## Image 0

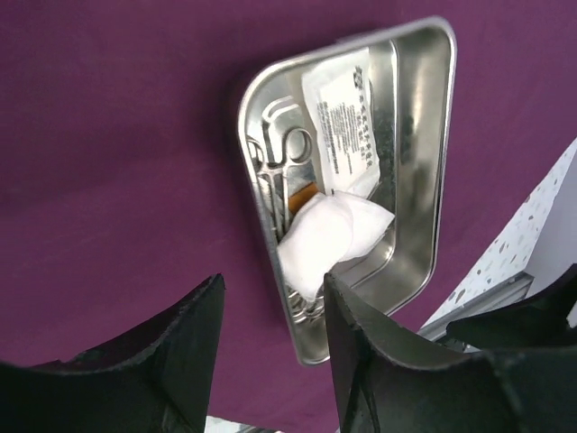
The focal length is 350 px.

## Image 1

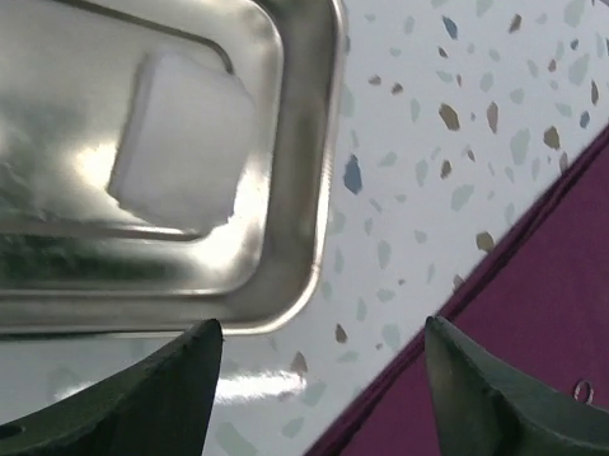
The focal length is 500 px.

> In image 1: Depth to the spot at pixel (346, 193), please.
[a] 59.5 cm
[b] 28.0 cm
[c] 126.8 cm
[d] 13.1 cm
[b]
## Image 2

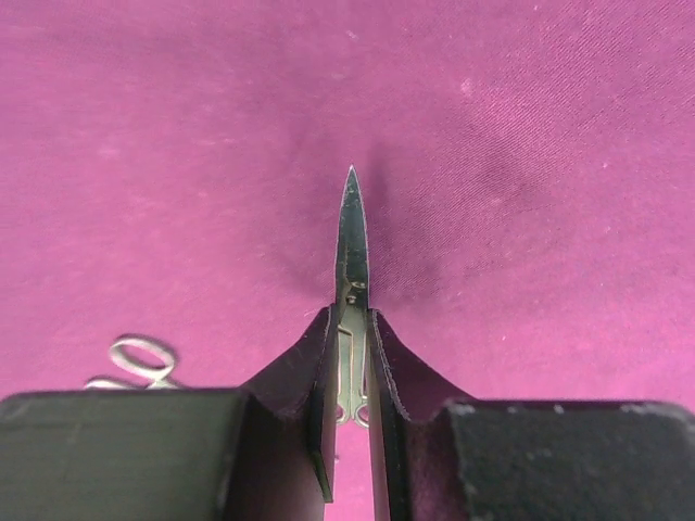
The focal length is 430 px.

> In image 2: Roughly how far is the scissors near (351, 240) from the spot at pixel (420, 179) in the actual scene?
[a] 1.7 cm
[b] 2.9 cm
[b]
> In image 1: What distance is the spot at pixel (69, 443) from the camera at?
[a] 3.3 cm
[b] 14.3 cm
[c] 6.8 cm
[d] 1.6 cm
[c]
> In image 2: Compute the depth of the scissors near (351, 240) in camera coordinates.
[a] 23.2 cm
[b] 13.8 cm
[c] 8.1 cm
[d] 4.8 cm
[b]
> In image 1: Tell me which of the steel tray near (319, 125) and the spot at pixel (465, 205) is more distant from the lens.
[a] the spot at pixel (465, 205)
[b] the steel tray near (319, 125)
[a]
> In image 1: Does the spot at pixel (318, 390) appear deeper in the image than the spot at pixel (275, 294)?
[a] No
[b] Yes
[b]
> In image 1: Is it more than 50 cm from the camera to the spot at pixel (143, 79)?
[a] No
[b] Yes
[a]
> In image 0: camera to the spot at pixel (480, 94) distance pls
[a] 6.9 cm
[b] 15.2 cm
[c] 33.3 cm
[c]
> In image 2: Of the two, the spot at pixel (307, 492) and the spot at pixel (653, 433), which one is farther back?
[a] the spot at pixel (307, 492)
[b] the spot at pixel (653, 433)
[a]
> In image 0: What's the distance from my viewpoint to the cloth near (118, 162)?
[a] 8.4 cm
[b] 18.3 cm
[b]
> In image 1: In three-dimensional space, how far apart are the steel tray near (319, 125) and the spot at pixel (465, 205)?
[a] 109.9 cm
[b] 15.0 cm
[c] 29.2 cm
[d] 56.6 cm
[b]
